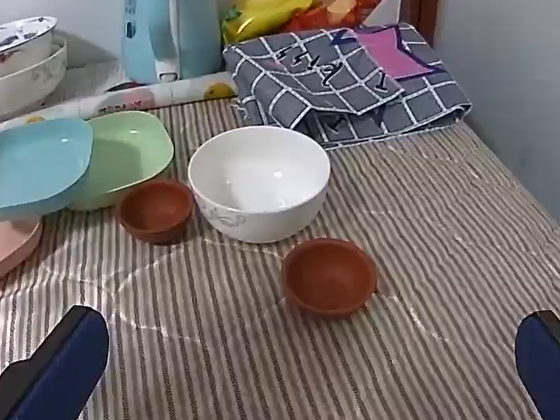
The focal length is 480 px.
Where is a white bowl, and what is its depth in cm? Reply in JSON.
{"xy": [257, 179], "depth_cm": 45.0}
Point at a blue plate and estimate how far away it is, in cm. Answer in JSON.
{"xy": [28, 172], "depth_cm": 42.6}
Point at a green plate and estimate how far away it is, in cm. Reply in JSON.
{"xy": [132, 151], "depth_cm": 51.7}
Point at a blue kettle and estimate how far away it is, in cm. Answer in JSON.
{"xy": [170, 28], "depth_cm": 57.0}
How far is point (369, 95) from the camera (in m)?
0.571
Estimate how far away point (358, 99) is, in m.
0.566
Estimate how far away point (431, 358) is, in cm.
33.1
